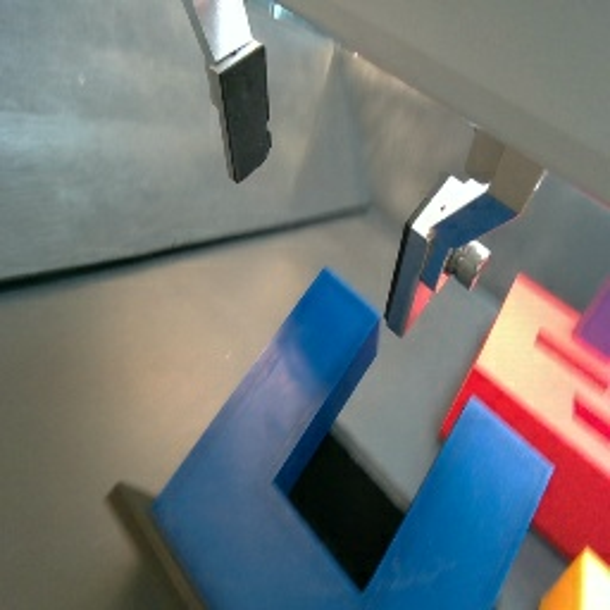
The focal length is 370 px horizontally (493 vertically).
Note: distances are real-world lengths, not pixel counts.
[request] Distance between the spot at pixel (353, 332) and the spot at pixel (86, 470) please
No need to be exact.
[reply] 13 cm.
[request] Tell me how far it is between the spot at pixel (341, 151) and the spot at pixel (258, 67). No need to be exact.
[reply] 42 cm.
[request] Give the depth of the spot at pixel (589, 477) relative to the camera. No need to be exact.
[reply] 22 cm.
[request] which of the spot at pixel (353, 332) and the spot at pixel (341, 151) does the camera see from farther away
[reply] The spot at pixel (341, 151).
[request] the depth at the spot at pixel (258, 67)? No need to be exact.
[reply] 14 cm.
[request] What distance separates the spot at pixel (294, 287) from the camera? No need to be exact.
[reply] 34 cm.
